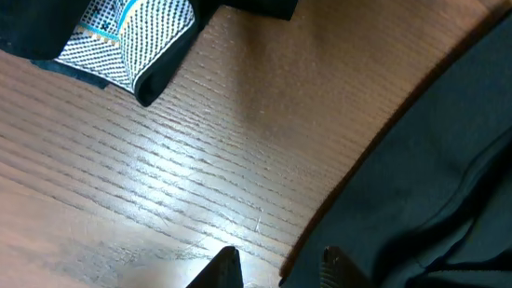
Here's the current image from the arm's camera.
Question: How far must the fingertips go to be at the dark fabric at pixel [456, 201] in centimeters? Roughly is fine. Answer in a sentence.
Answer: Distance from the claw tips to the dark fabric at pixel [456, 201] is estimated at 15cm.

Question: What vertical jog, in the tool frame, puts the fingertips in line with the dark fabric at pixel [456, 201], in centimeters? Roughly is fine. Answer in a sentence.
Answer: For the arm to point straight at the dark fabric at pixel [456, 201], its up/down shift in the gripper's own frame is 4cm down.

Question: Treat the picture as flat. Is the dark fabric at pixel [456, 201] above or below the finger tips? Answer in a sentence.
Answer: In the picture, the dark fabric at pixel [456, 201] is above the finger tips.

